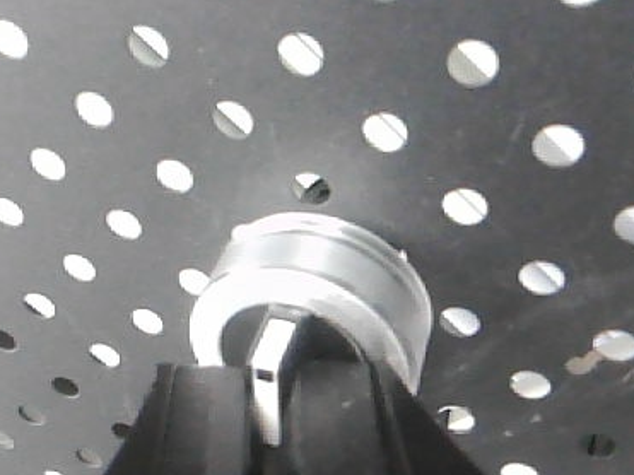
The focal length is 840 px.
### Could you estimate how far the knob near (308, 279) is from the camera?
around 12.7 cm

### From where this photo was taken, how far away is the pegboard near (545, 74)?
around 12.3 cm

### What's farther from the viewpoint: the surface at (99, 209) or the surface at (293, 323)?
the surface at (99, 209)

